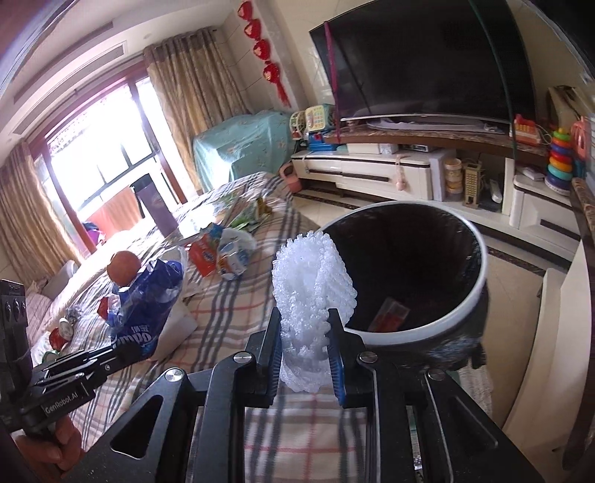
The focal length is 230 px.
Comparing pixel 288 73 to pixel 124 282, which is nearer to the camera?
pixel 124 282

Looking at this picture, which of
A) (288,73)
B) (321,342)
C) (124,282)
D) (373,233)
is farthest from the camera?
(288,73)

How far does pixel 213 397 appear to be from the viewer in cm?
5.5

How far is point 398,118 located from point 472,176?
0.54 metres

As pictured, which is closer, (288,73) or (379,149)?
(379,149)

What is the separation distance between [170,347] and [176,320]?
0.04 metres

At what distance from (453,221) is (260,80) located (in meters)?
2.56

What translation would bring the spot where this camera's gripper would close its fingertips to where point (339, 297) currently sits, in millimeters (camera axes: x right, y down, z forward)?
(18, -15, -14)

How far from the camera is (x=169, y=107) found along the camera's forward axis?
1.75 m

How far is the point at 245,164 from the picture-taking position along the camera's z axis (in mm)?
1639

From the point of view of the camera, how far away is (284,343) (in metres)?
0.11

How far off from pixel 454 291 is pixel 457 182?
89.0 centimetres

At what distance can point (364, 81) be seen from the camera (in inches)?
40.27

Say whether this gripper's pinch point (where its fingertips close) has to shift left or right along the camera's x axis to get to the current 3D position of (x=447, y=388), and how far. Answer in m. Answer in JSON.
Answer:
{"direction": "right", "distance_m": 0.047}

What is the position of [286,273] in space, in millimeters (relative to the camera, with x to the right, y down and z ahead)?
(-9, 10, 126)

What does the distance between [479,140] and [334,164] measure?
0.92m

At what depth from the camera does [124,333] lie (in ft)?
0.45

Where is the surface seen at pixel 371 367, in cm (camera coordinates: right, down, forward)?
(2.4, 3.9, 7.1)

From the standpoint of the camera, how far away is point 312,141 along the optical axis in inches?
60.63

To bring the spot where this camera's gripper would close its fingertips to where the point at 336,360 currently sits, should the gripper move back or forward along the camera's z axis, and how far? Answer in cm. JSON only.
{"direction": "back", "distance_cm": 5.0}

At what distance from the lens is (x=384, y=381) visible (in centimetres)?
6.3

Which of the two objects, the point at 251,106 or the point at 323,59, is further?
the point at 251,106

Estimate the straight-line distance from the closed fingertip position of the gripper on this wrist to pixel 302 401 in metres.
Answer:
0.08

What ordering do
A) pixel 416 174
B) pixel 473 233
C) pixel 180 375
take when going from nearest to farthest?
pixel 180 375, pixel 473 233, pixel 416 174

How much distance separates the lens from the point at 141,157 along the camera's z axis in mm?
2888

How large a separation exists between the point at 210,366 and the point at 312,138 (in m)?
1.65

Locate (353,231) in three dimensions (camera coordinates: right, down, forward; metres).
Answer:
(0.069, -0.032, 0.302)
